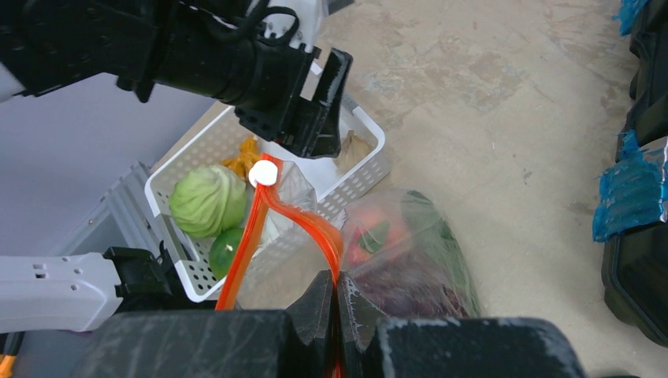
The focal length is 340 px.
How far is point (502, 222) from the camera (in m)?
0.391
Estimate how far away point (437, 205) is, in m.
0.422
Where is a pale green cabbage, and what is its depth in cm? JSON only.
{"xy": [207, 200], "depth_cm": 42.0}
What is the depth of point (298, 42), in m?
0.287
